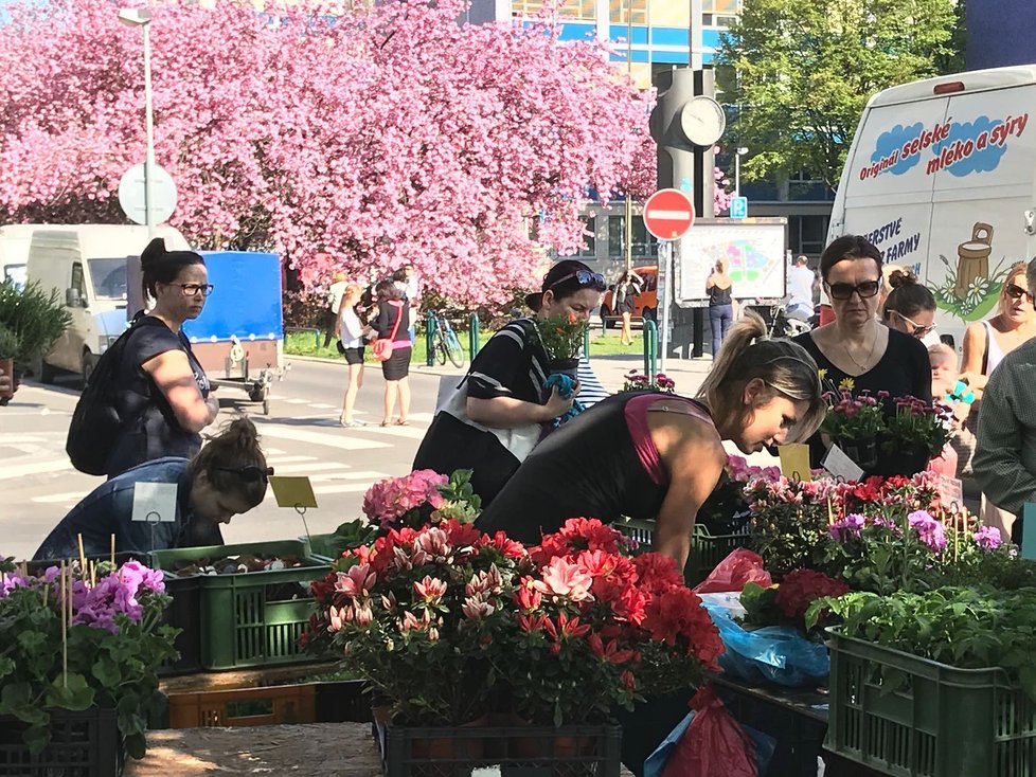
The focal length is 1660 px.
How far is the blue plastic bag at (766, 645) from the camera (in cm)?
374.0
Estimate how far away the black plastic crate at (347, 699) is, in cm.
414.1
